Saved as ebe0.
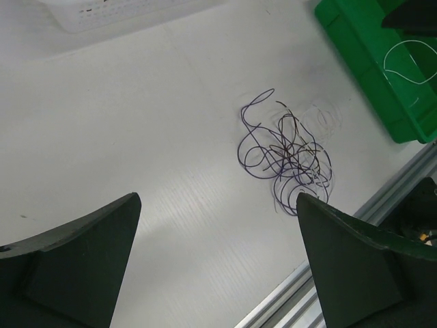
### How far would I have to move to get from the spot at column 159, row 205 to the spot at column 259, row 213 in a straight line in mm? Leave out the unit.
156

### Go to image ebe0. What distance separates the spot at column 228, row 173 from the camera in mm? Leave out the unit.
417

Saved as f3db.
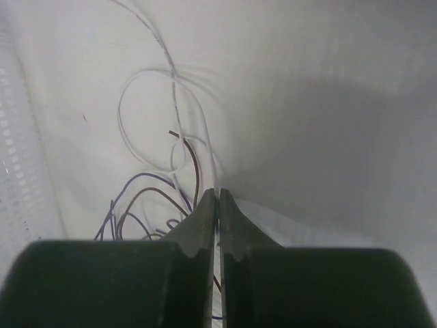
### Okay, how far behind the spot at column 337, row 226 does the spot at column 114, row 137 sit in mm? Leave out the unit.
95

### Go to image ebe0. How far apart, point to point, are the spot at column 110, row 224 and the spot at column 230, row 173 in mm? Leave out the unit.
314

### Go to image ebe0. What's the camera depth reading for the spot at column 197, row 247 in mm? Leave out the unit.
376

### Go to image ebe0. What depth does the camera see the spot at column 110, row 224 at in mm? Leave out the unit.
110

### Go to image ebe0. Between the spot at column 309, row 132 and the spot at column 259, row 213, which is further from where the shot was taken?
spot at column 309, row 132

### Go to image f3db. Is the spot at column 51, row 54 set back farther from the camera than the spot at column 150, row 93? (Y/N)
Y

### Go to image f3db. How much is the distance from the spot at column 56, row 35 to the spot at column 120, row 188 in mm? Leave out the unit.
144

